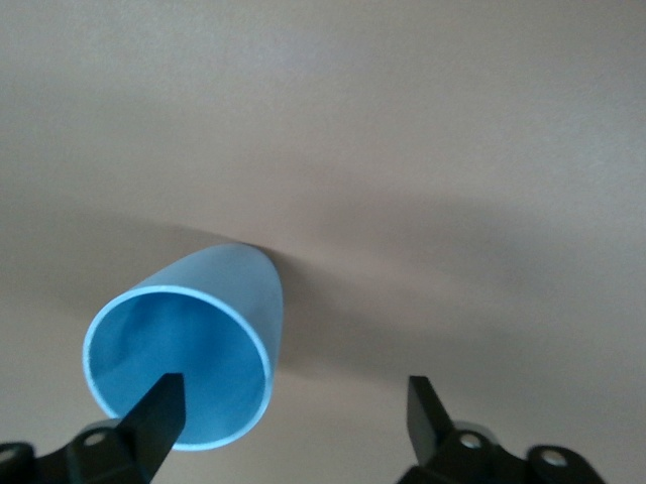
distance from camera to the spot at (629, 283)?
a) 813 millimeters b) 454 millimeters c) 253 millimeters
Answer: c
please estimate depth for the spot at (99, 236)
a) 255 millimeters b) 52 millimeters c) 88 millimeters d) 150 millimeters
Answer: a
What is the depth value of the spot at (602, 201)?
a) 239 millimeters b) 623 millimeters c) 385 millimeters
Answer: a
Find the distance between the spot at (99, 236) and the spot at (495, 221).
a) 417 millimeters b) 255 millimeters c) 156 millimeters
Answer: b
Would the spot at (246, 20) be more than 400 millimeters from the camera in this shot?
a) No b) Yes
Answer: a
